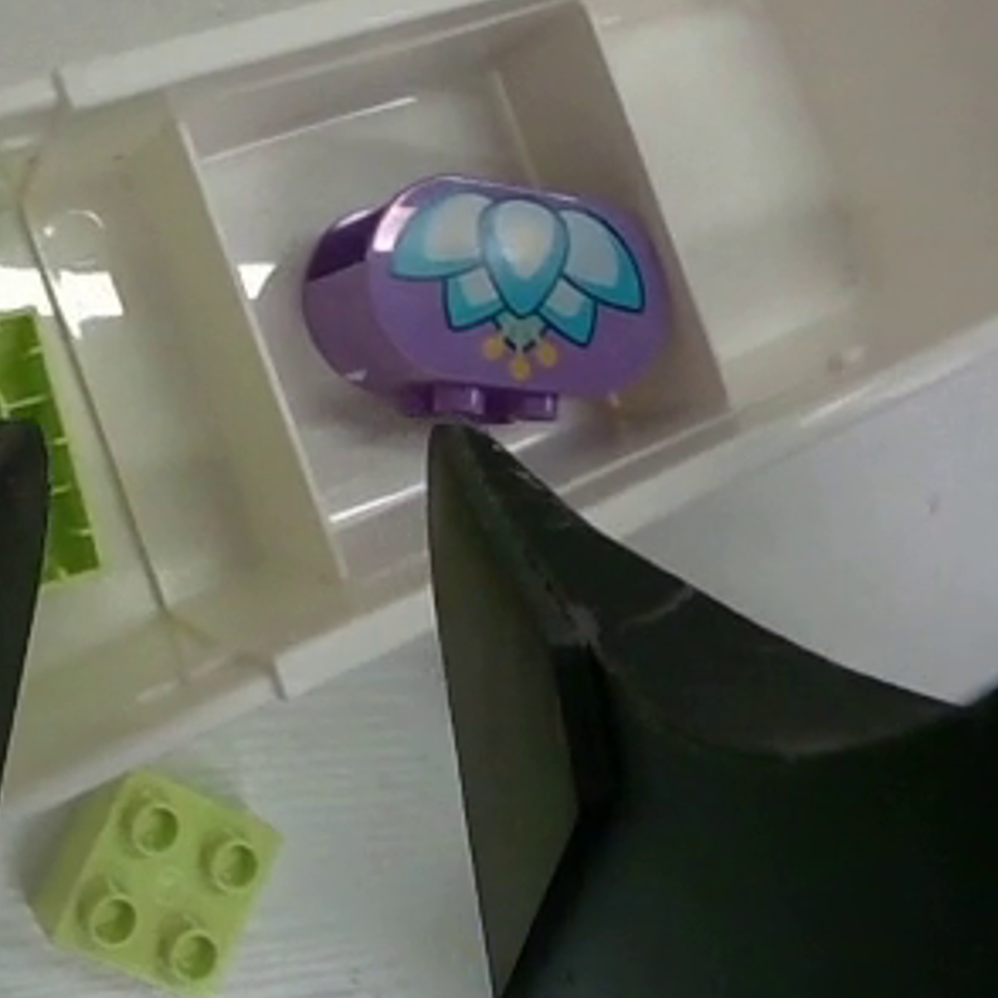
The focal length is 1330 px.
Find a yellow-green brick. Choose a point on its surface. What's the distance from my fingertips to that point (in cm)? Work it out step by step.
Where the fingertips would meet: at (254, 452), depth: about 14.9 cm
Yellow-green brick: at (157, 874), depth: about 22.7 cm
Forward = object depth - fingertip depth = 22.7 - 14.9 = 7.8 cm
Right of the fingertips: about -2.0 cm
Down from the fingertips: about 8.1 cm
Straight-line distance = sqrt(forward^2 + right^2 + down^2) = sqrt(7.8^2 + (-2.0)^2 + 8.1^2) = 11.4 cm
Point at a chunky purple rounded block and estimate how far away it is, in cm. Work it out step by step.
Pixel: (483, 303)
Opposite edges: (307, 284), (665, 317)
Span in the image = sqrt((665 - 307)^2 + (317 - 284)^2) = 360 px
True span: about 6.9 cm
Depth = focal length * true span / span in the image = 1330 * 6.9 / 360 = 25.5 cm
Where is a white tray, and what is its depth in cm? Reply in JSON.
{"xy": [799, 76], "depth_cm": 31.8}
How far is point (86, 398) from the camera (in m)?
0.251
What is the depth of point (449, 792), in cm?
26.7
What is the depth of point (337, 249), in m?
0.253
